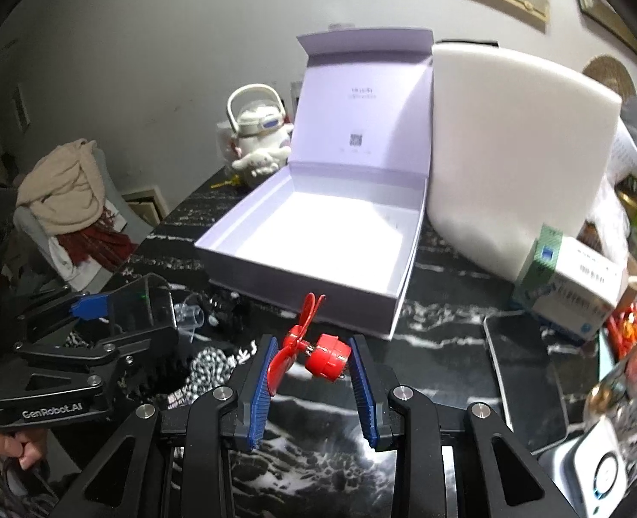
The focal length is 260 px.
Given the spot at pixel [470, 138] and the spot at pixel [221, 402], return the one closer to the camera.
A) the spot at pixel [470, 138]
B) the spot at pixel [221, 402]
B
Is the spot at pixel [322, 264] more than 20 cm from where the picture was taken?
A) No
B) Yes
B
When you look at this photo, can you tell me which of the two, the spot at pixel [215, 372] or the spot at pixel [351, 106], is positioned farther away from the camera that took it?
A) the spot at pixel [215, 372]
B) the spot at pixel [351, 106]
B
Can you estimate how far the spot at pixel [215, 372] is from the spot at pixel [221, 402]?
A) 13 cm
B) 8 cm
A
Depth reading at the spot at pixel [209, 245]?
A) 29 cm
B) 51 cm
A
